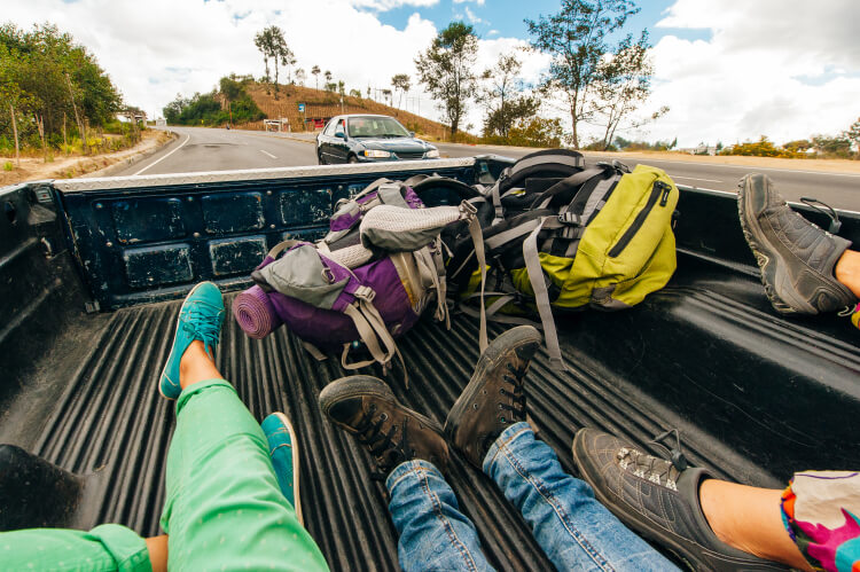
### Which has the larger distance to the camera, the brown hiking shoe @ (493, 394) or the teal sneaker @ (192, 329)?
the teal sneaker

